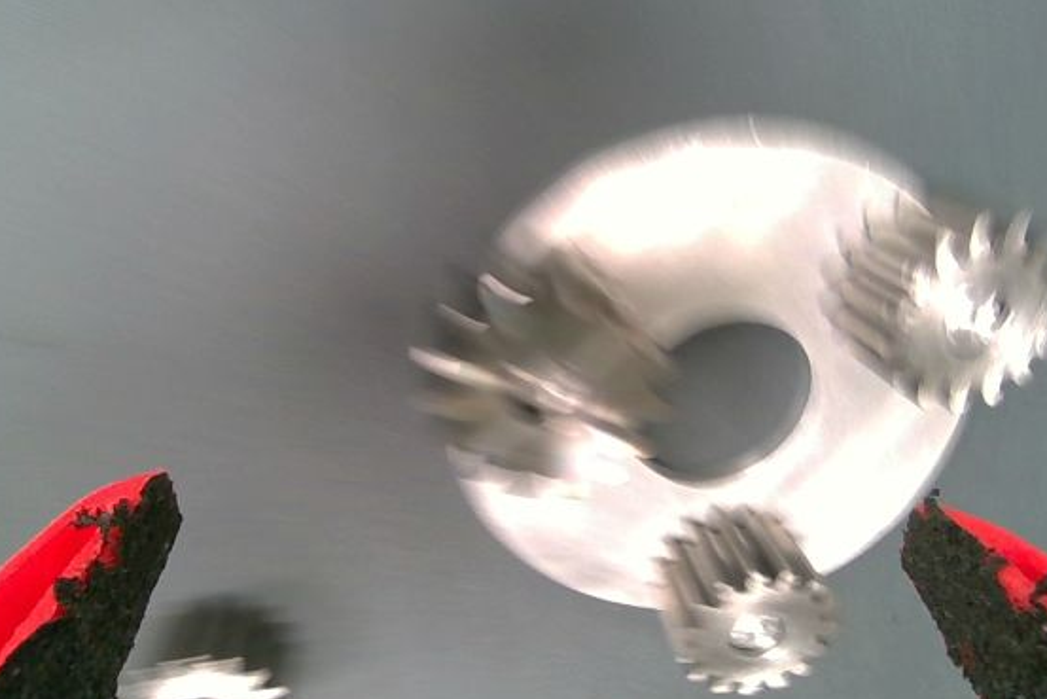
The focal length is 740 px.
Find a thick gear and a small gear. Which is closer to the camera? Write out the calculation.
Thick gear: pixel (542, 362), depth ≈ 14.9 cm
Small gear: pixel (748, 609), depth ≈ 18.7 cm
Compare the depths: 14.9 < 18.7
Answer: thick gear
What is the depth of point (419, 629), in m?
0.23
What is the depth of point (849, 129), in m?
0.17
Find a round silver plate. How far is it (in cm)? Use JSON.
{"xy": [718, 224], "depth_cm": 17.1}
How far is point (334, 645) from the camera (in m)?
0.23
